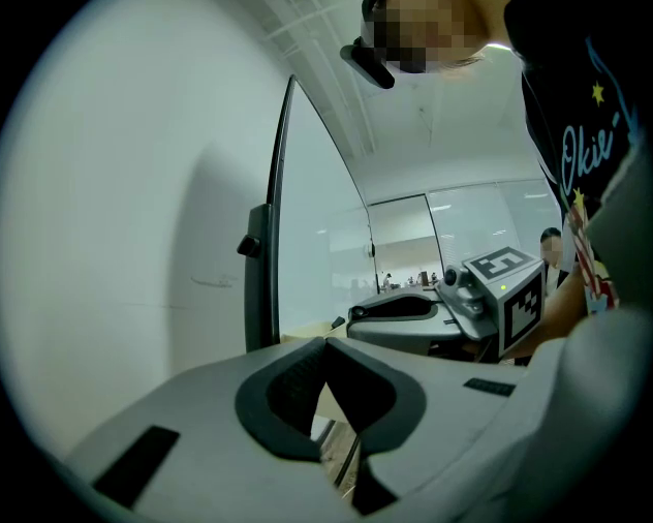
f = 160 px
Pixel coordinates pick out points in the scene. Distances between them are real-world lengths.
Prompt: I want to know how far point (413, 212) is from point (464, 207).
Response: 2.4 ft

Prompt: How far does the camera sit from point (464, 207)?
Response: 5.5 ft

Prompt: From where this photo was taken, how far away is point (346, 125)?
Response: 5.7 ft

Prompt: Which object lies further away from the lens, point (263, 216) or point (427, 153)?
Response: point (427, 153)

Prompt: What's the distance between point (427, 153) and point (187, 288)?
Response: 10.2 ft

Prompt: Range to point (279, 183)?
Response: 0.7 ft

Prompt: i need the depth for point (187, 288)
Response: 1.0 ft

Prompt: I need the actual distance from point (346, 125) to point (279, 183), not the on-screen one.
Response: 7.8 ft

